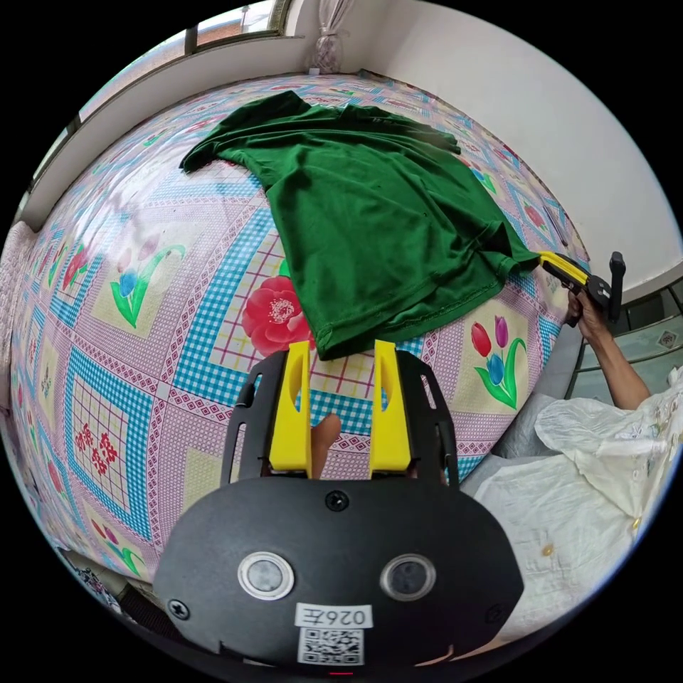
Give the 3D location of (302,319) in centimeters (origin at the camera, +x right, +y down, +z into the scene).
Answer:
(-4.5, -2.8, 19.8)

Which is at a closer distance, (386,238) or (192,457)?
(192,457)

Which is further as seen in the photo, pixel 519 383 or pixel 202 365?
pixel 519 383

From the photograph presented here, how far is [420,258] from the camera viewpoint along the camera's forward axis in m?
0.229

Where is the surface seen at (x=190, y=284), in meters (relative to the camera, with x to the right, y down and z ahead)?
(-0.182, -0.073, 0.183)

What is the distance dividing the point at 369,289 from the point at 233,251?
166 mm

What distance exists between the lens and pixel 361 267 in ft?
0.691

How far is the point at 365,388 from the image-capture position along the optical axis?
200 mm

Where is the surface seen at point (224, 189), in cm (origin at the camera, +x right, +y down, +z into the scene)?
(-18.4, -23.8, 20.9)

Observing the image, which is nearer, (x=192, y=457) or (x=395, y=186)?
(x=192, y=457)

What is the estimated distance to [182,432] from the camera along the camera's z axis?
15.8cm

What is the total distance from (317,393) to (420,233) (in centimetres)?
24.3

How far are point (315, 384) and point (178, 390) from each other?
15.2 cm

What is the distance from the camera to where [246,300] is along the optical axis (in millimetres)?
191

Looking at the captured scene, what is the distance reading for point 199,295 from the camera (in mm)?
184

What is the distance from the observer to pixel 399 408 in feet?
0.266

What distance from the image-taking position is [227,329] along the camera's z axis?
0.602ft

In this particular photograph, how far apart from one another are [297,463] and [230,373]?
6.00 inches

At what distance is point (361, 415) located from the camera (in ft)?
0.643

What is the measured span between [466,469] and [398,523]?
0.257 metres

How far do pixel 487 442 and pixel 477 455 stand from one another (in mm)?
26
